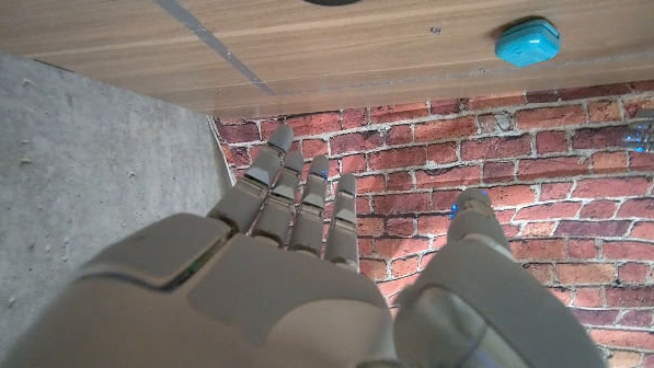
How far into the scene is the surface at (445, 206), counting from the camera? That's 29.6 inches.
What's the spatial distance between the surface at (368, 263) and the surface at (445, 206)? Roughly 11.9 inches.
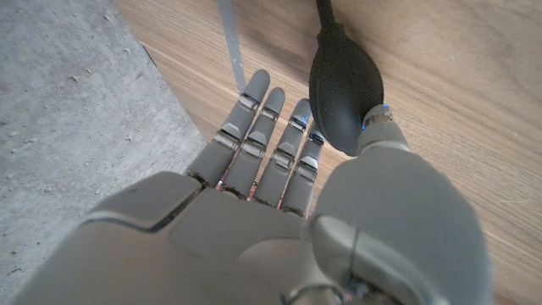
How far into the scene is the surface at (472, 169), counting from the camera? That's 6.9 inches.
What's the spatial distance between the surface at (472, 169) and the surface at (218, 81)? Roughly 12.6 inches.
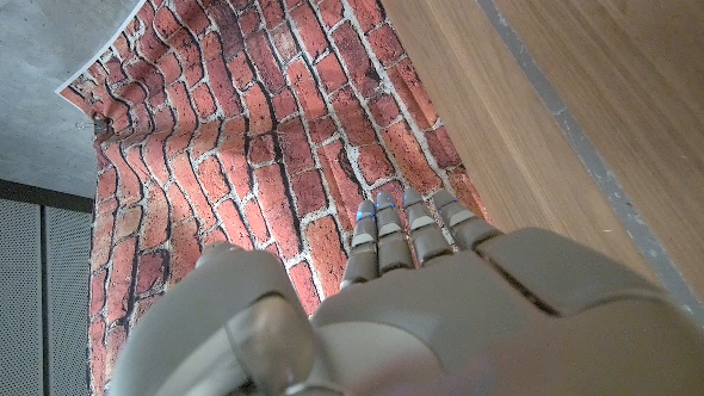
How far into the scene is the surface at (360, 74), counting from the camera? That's 25.2 inches.
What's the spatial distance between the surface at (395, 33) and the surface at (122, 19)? Roughly 30.3 inches.
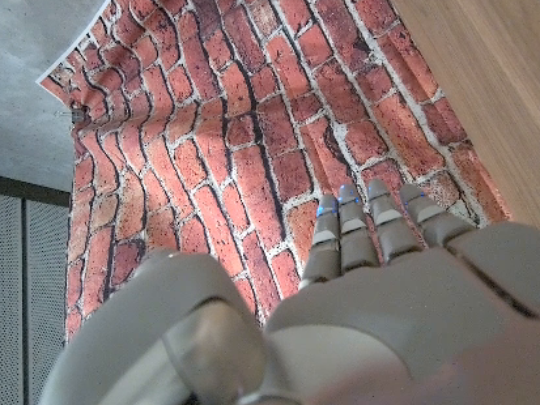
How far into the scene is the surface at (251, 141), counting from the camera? That's 22.1 inches.
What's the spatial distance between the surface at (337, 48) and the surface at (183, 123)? Roughly 14.6 inches.
